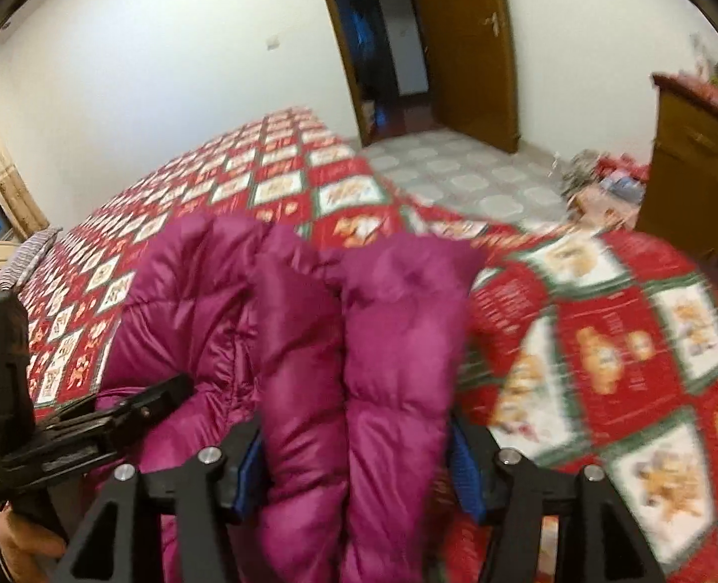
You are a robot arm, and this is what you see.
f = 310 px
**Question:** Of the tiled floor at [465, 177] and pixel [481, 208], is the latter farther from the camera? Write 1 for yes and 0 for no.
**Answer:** 0

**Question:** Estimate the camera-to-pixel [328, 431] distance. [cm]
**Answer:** It's 9.1 centimeters away.

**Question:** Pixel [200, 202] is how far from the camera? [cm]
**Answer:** Around 54.4 centimeters.

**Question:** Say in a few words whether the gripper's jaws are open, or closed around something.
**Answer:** Closed around something

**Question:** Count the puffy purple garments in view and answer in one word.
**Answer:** One

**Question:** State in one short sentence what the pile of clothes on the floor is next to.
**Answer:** The pile of clothes is next to the brown wooden cabinet.

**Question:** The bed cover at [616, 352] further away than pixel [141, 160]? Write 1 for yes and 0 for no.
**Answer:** 0

